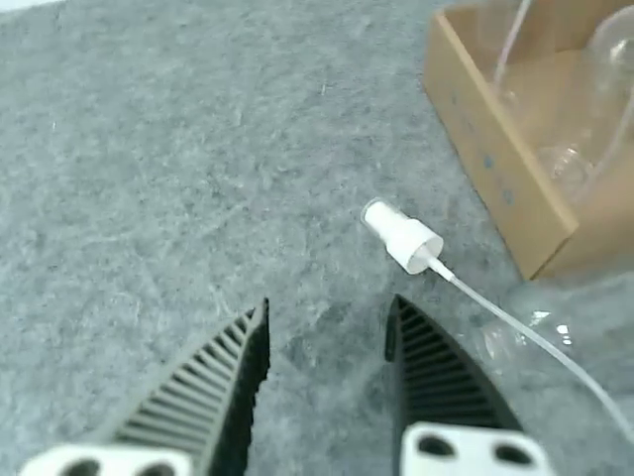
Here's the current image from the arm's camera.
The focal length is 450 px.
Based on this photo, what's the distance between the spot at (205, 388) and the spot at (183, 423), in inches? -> 0.4 in
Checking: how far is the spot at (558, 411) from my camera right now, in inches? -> 7.3 in
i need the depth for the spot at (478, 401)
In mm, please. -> 83 mm
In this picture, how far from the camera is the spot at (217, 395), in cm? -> 9.1 cm
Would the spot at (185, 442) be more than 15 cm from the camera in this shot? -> no
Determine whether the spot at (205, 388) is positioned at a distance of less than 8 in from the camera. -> yes
